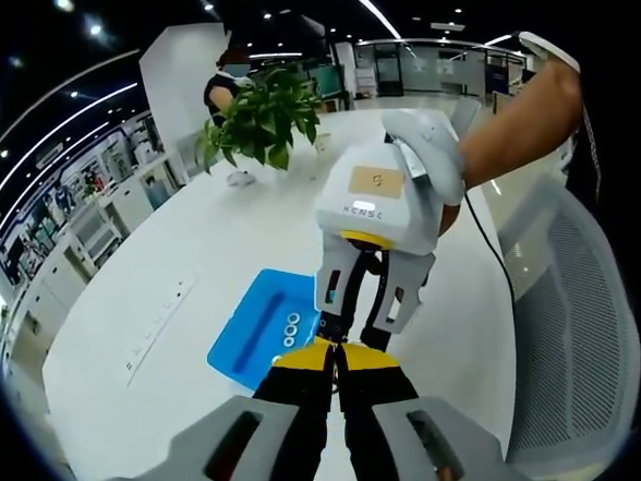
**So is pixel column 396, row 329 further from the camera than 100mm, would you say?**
yes

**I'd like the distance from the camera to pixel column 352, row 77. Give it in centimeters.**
Roughly 539.1cm from the viewpoint.

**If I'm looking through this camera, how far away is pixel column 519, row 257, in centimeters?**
The camera is 30.2cm from pixel column 519, row 257.

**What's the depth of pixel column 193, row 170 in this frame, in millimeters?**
About 2182mm from the camera.

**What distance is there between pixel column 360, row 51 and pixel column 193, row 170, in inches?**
It's about 229.0in.

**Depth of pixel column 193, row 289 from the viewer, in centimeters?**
41.2cm or so.

